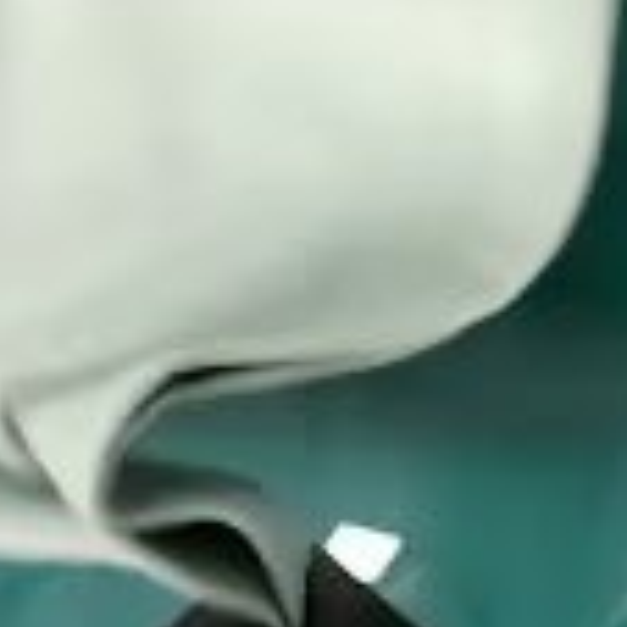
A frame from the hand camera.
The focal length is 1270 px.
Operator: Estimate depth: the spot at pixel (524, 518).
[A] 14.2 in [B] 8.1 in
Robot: B
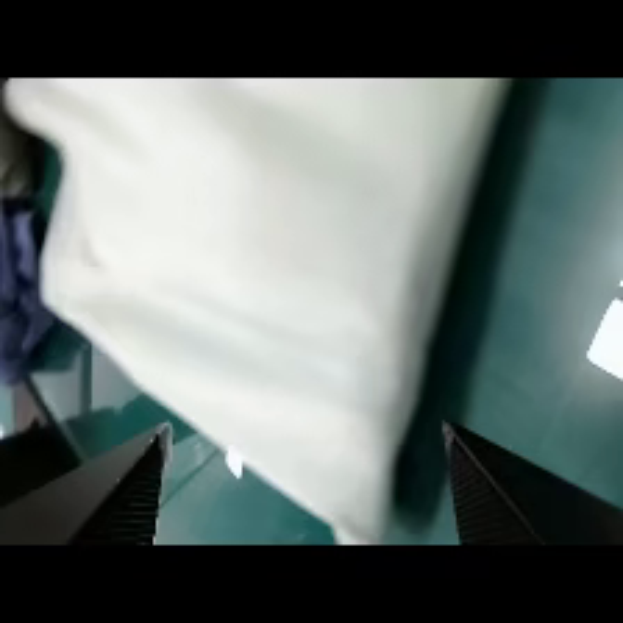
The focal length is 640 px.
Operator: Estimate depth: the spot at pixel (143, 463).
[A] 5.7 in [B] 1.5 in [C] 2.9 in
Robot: A
